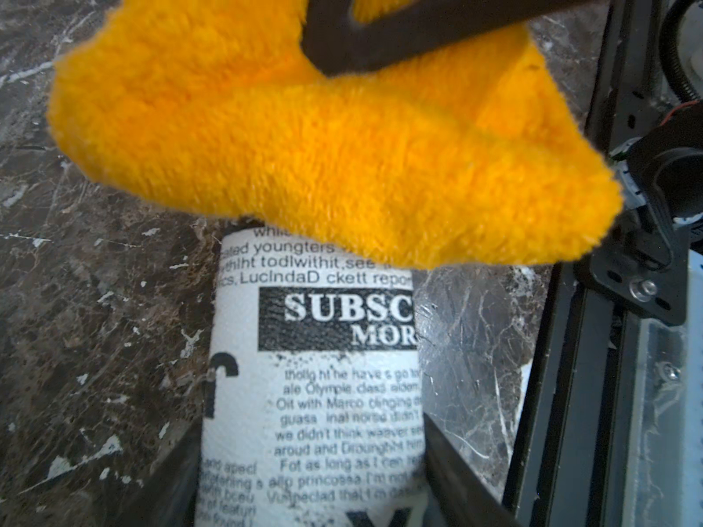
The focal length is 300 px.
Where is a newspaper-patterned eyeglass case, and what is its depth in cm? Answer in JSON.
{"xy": [316, 387], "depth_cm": 7.4}
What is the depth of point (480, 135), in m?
0.07
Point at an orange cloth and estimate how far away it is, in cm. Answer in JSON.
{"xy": [325, 136], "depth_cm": 7.3}
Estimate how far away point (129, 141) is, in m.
0.07
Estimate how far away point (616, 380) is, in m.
0.19
